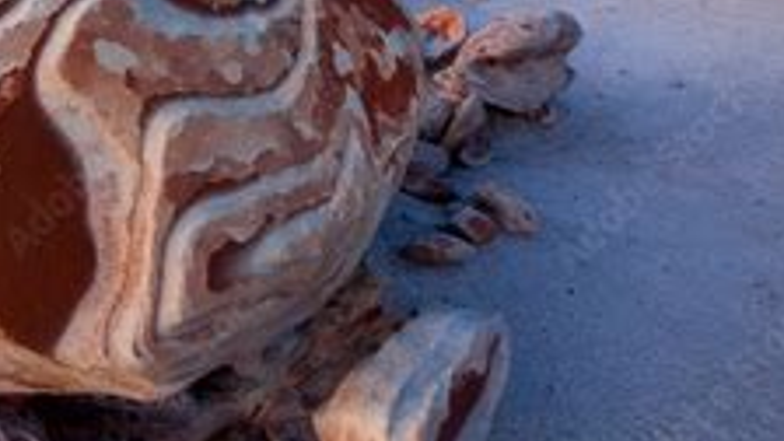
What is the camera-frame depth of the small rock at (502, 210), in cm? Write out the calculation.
Edges: (482, 185), (532, 234)
True span parallel to the image plane ≈ 20.7 cm
Apparent span = √((532 − 482)² + (234 − 185)²) = 70 px
Focal length ≈ 950 px
Distance = focal length × true span ÷ apparent span = 950 × 20.7 ÷ 70 = 280.9 cm
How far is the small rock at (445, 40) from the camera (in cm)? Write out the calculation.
Edges: (439, 6), (439, 67)
True span parallel to the image plane ≈ 25.4 cm
Apparent span = 67 − 6 = 61 px
Distance = focal length × true span ÷ apparent span = 950 × 25.4 ÷ 61 = 395.6 cm
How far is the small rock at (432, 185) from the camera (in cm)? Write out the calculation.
Edges: (400, 186), (458, 192)
True span parallel to the image plane ≈ 18.2 cm
Apparent span = √((458 − 400)² + (192 − 186)²) = 58 px
Distance = focal length × true span ÷ apparent span = 950 × 18.2 ÷ 58 = 298.1 cm
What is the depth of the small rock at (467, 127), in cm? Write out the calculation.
Edges: (481, 98), (450, 154)
True span parallel to the image plane ≈ 22.4 cm
Apparent span = √((481 − 450)² + (154 − 98)²) = 64 px
Distance = focal length × true span ÷ apparent span = 950 × 22.4 ÷ 64 = 332.5 cm
